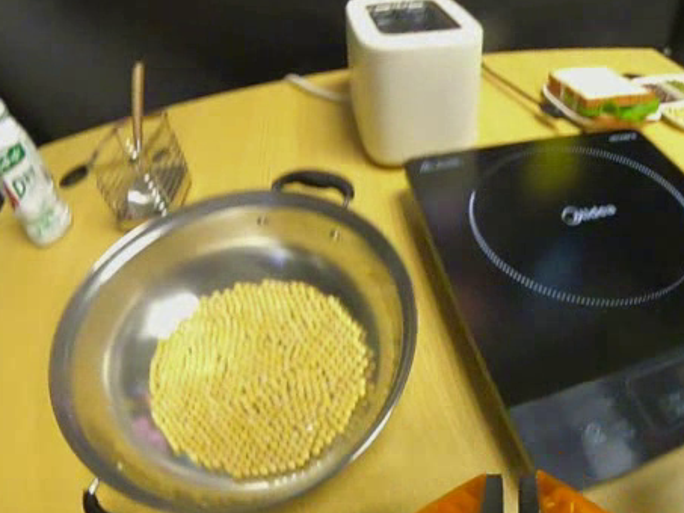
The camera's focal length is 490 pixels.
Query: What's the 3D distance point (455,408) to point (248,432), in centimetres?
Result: 14.5
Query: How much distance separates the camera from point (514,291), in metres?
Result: 0.304
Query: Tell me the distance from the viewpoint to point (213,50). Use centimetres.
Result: 76.8
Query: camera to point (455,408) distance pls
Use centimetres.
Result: 30.5
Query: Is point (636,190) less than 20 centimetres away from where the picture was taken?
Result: no
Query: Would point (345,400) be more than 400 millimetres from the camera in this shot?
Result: no
